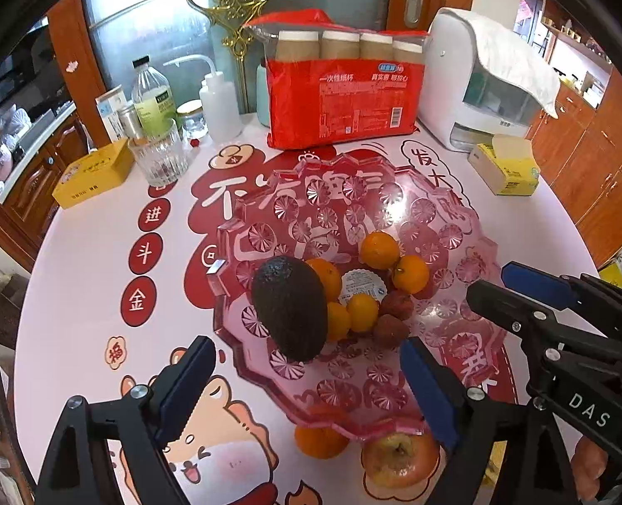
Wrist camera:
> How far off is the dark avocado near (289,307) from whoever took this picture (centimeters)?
17.4 centimeters
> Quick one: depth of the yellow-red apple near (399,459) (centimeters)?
13.2 centimeters
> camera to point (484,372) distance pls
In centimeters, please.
15.1 centimeters
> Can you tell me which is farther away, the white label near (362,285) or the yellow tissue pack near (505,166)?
the yellow tissue pack
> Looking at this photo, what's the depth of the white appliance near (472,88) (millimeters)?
302 millimeters
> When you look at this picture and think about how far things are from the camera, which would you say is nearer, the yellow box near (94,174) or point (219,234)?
point (219,234)
